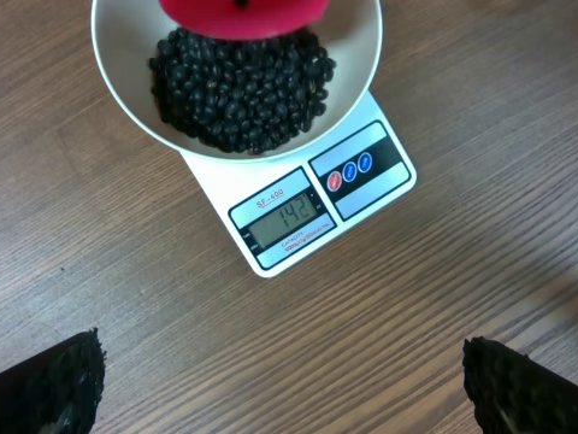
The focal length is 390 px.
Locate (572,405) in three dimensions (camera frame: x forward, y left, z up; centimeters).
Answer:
(6.4, -4.7, -3.1)

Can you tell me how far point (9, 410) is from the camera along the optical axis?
0.066 m

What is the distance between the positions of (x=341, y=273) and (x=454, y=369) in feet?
0.410

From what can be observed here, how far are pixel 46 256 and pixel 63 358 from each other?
27.2 centimetres

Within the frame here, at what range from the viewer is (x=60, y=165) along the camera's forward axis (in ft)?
1.036

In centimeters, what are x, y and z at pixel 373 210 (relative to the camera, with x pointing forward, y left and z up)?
(31.1, -6.8, 0.5)

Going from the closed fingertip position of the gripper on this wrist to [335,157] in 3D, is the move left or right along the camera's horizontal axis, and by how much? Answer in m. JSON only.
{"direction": "right", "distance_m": 0.036}

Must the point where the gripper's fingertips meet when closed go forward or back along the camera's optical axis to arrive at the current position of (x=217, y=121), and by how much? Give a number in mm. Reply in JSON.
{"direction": "forward", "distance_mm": 174}

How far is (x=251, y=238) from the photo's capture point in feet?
0.986

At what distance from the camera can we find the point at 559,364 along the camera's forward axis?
0.329 m

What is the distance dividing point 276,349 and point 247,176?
140 millimetres

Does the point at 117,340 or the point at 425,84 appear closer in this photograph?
the point at 117,340

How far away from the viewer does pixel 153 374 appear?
308 mm

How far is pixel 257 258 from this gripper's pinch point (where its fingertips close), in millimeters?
208

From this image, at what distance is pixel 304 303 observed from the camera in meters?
0.319

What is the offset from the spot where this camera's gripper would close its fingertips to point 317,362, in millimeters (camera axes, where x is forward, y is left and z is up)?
(221, -23, -84)

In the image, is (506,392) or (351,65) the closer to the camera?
(506,392)

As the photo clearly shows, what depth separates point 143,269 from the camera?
313mm

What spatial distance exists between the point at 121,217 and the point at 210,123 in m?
0.113

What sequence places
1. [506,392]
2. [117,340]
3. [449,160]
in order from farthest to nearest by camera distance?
[449,160] → [117,340] → [506,392]

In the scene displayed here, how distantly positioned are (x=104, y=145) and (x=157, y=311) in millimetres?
141

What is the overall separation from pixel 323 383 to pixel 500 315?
0.161 meters

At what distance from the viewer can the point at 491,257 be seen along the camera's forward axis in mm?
332

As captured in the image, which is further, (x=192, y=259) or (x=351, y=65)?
(x=192, y=259)

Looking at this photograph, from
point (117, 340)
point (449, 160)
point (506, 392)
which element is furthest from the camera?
point (449, 160)

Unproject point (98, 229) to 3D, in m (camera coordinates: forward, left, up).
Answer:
(0.314, 0.153, -0.010)

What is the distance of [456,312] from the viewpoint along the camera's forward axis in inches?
12.85
